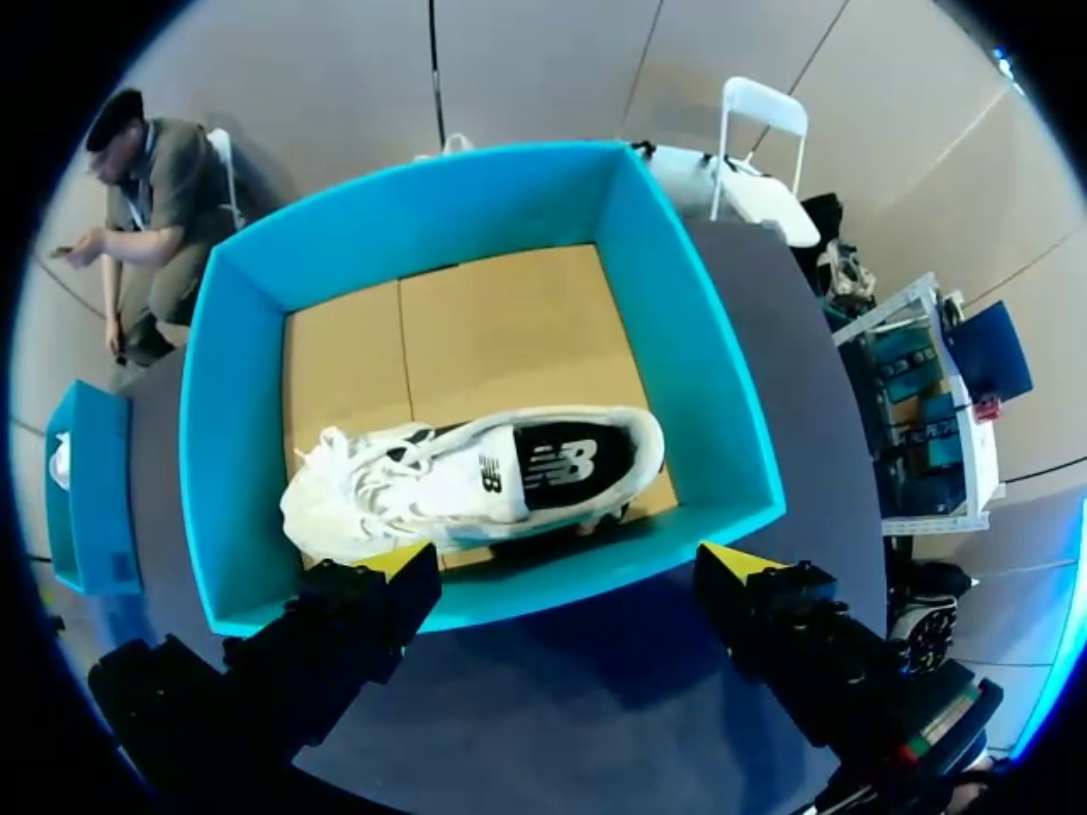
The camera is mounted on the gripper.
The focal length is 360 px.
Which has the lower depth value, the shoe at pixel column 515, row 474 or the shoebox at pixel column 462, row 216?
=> The shoe.
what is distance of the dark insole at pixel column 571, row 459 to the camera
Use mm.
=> Around 258mm.
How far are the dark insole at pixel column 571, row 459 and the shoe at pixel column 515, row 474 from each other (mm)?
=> Around 77mm.
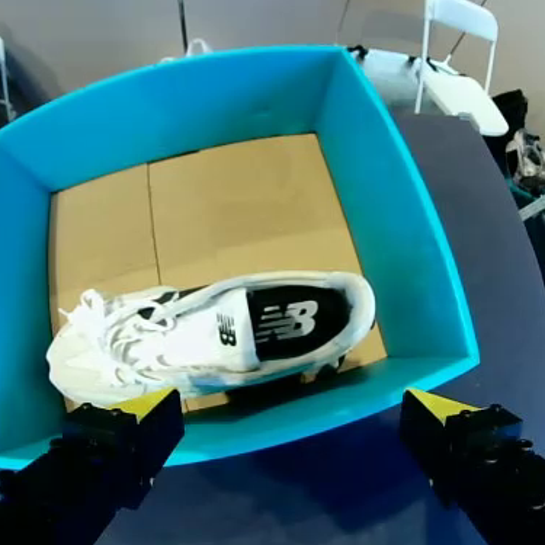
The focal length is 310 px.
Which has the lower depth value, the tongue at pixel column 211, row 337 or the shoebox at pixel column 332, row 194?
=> The tongue.
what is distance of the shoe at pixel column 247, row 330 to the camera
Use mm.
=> Around 187mm.
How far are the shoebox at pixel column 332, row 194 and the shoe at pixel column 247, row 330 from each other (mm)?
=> Around 214mm.
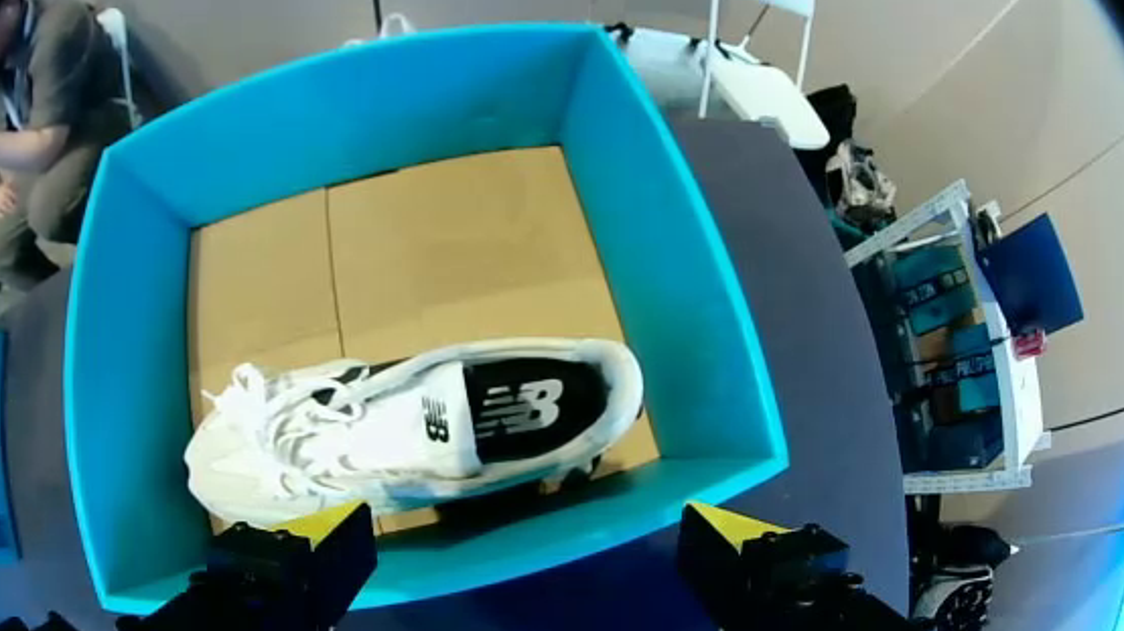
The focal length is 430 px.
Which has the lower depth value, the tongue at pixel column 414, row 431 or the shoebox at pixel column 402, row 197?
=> The tongue.
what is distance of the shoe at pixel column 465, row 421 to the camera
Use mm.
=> Around 187mm.
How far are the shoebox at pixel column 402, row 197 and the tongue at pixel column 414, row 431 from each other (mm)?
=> Around 218mm.
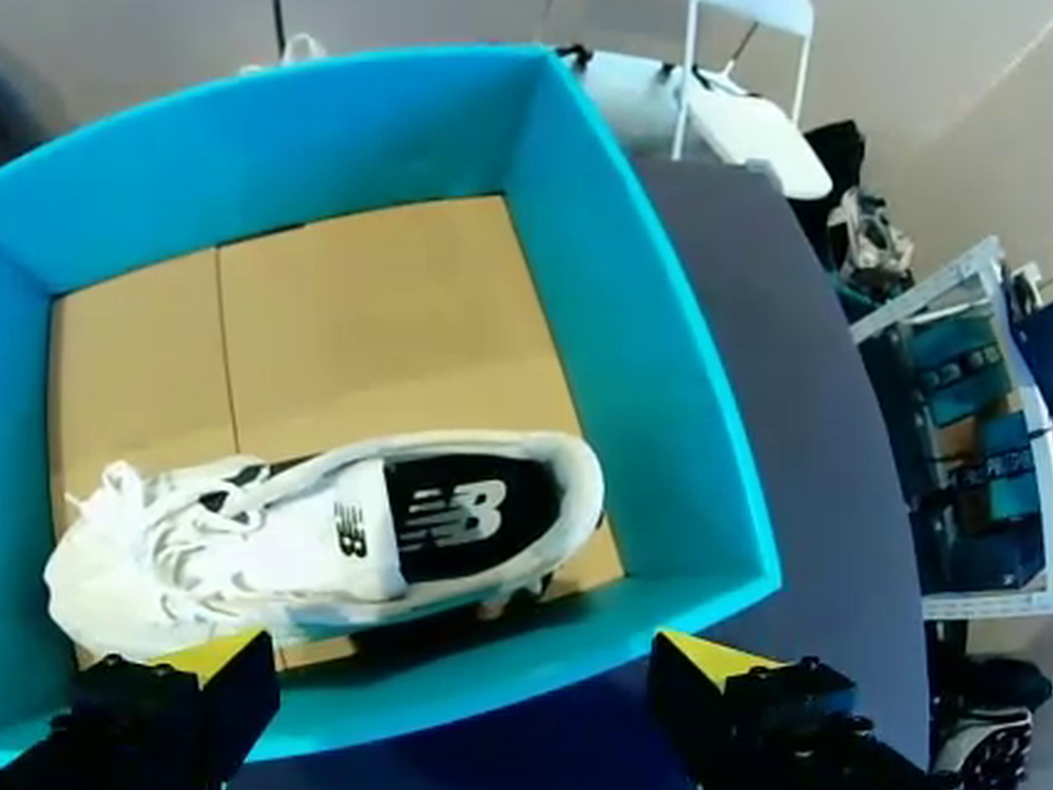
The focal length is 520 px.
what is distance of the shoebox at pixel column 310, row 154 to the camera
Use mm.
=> Around 267mm.
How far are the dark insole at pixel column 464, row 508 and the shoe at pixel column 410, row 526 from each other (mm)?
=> Around 28mm.
